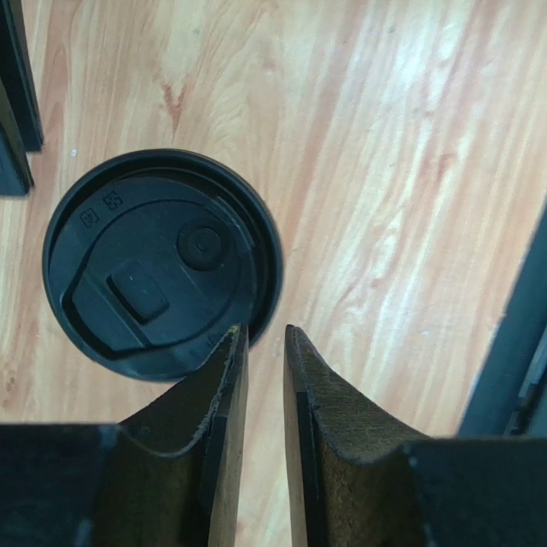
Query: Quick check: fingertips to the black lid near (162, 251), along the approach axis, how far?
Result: 3.4 cm
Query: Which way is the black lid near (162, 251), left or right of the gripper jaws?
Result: left
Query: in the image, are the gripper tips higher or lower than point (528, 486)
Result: higher
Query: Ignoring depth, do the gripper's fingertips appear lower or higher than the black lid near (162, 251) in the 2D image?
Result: lower
